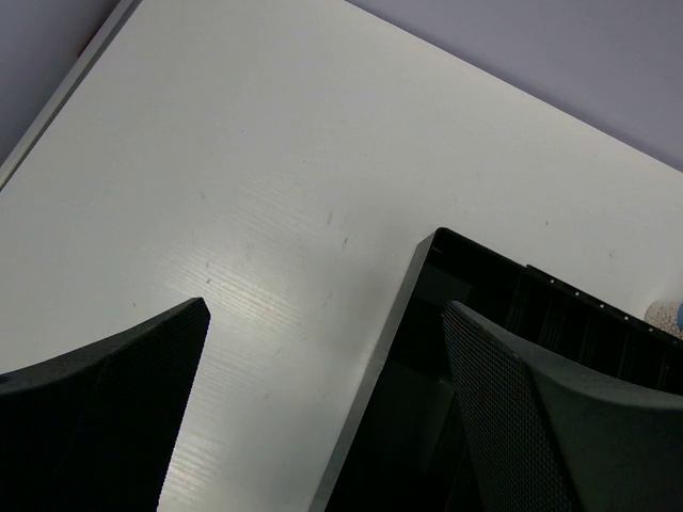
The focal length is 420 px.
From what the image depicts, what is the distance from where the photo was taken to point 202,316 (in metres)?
0.15

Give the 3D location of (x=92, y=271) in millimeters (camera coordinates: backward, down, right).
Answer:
(-363, 11, -217)

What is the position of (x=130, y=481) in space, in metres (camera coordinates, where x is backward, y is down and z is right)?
(-0.099, 0.054, -0.050)

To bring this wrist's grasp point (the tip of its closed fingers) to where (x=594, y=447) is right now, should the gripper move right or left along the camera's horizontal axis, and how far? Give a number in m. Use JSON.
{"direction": "right", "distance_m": 0.042}

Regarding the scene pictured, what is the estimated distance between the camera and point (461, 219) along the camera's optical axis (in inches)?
17.03

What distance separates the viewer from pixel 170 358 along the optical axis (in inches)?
4.74

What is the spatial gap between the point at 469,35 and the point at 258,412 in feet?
1.46

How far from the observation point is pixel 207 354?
362mm

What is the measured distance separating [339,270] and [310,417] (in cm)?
13.5

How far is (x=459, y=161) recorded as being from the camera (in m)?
0.45

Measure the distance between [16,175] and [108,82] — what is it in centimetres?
12.2

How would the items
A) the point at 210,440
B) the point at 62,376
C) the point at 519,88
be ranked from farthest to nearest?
the point at 519,88 → the point at 210,440 → the point at 62,376

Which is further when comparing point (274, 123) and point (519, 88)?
point (519, 88)

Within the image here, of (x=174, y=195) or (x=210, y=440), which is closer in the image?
(x=210, y=440)

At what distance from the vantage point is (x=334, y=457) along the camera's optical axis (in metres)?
0.36

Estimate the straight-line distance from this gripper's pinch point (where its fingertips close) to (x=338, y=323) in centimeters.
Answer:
24.2

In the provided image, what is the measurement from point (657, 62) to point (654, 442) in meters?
0.49

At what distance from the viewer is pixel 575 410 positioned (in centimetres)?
6.4

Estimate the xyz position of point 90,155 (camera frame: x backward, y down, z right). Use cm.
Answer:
(-38.7, -9.7, -23.3)

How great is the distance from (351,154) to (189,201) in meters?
0.17

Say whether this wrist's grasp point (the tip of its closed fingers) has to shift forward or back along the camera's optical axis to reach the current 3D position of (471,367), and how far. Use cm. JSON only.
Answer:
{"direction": "back", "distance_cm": 3.2}

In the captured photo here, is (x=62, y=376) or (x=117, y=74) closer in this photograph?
(x=62, y=376)

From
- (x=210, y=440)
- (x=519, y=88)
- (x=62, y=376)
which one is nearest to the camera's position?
(x=62, y=376)

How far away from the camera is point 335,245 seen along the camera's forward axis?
15.91 inches

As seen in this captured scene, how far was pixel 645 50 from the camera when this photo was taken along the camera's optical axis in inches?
15.61

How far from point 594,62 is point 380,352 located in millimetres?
369

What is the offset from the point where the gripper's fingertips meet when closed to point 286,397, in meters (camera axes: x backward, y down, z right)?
(-0.216, 0.104, -0.041)
